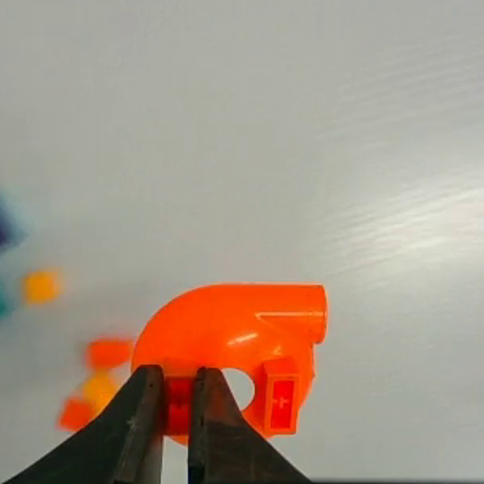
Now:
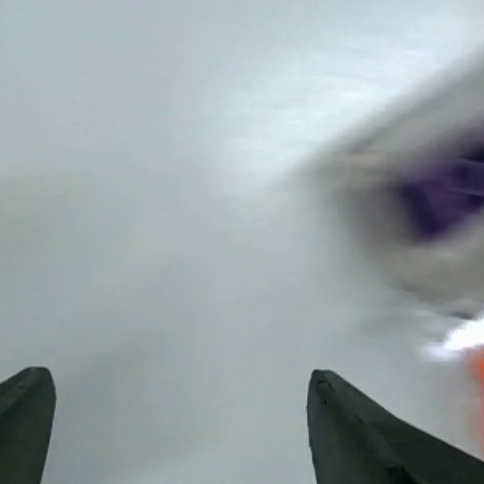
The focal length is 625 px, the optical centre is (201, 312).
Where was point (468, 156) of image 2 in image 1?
out of view
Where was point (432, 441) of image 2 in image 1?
on the gripper
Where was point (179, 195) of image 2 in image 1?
out of view
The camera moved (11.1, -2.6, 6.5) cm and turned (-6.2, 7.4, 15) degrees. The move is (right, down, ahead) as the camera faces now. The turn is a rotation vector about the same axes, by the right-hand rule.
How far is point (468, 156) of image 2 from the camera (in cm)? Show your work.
Same point in image 1: out of view, so can't triangulate
Depth by eye ≈ 24.8 cm
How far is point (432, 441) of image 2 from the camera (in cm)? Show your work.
Same point in image 1: it moves with the camera, so can't triangulate
Depth by eye ≈ 9.6 cm
